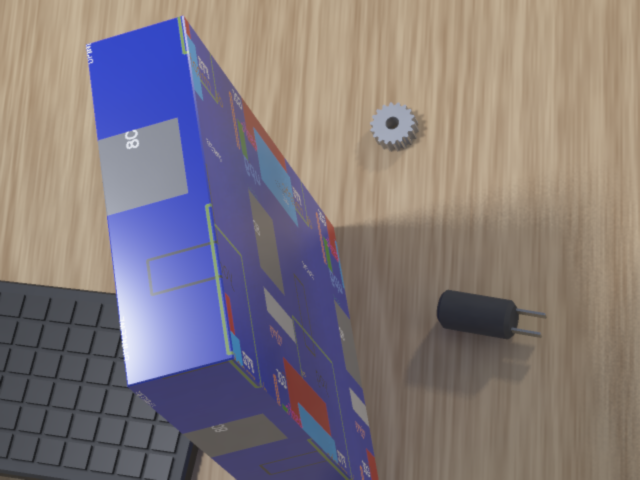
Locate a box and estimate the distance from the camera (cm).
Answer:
(223,268), 95.9 cm

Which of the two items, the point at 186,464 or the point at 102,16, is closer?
the point at 186,464

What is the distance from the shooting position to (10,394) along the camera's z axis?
127.2 centimetres

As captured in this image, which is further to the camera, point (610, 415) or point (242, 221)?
point (610, 415)

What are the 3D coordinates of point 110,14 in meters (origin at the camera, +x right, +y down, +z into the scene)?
(-0.149, -0.161, 1.388)

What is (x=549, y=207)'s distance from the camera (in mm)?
1234

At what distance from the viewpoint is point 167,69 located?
1.007 m

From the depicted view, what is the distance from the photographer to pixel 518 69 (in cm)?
127.8

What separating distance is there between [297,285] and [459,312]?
0.419 ft

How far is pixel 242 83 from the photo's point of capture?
1334 millimetres

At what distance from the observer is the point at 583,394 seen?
118.0 centimetres

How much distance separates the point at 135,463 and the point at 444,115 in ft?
0.993

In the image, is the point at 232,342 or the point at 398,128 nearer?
the point at 232,342

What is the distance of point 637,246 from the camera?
1.207m

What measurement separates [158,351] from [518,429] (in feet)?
1.036

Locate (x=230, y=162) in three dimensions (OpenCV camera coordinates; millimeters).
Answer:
(-47, -41, 1034)

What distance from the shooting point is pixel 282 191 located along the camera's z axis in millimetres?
1144

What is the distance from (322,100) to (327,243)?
12.2 centimetres
